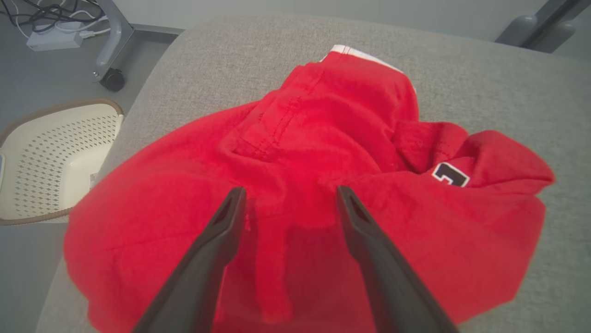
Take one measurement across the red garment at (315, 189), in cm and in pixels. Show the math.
Actual span ≈ 26.5 cm
Edge pixels: (92, 189), (540, 189)
Span in the image = 540 - 92 = 448 px
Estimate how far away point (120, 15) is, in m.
0.623
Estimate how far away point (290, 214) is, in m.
0.127
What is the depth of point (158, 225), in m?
0.124
